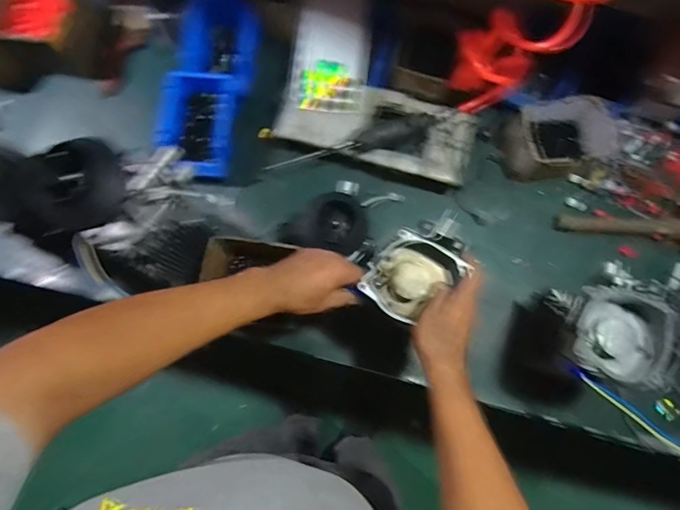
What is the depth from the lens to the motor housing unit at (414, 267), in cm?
55.0
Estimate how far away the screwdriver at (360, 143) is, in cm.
71.4
